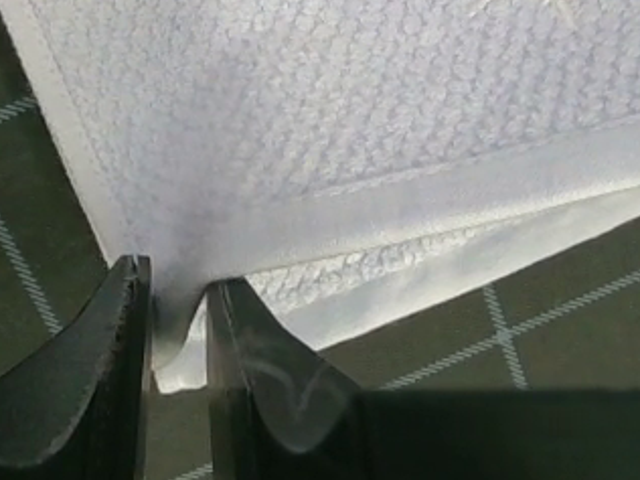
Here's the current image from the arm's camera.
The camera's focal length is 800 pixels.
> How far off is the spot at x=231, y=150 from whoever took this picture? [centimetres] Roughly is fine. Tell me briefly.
Roughly 16 centimetres from the viewpoint.
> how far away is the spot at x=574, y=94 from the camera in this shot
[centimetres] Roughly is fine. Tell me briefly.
I'd estimate 18 centimetres.
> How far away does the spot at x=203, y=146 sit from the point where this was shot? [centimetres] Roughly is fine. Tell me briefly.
Estimated at 16 centimetres.
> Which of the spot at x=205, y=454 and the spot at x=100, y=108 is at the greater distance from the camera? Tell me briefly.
The farther one is the spot at x=205, y=454.
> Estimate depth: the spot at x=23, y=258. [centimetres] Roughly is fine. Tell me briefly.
Looks like 18 centimetres.
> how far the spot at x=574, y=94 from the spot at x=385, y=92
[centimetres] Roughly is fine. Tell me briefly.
About 4 centimetres apart.
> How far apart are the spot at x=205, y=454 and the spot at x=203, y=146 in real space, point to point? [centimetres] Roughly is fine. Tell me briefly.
They're about 9 centimetres apart.
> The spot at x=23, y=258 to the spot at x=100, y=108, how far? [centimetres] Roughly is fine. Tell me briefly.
roughly 4 centimetres
